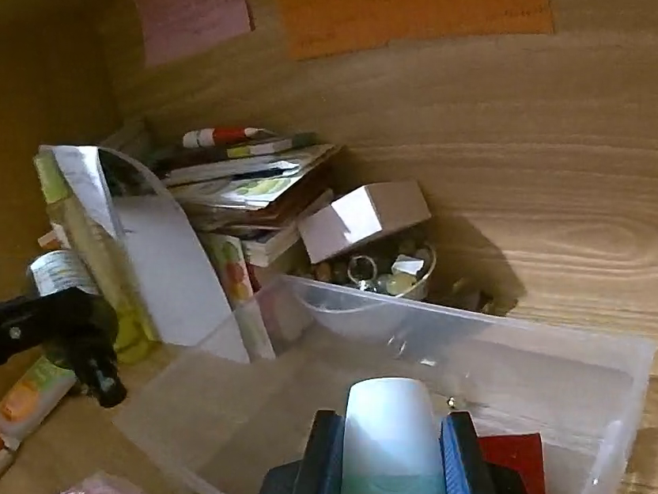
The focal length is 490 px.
How wide does the white box seen at (384, 208) measure?
A: 0.8 inches B: 1.4 inches
Answer:
B
distance from camera to the yellow bottle seen at (81, 233)?
A: 8.1 inches B: 25.3 inches C: 14.3 inches
Answer:
C
how big is the white box seen at (384, 208) lengthwise
A: 2.0 inches B: 3.8 inches
Answer:
B
Give me the direct distance from the yellow bottle seen at (81, 233) to the white box seen at (384, 208).
A: 5.2 inches B: 21.3 inches C: 10.6 inches D: 43.1 inches
Answer:
C
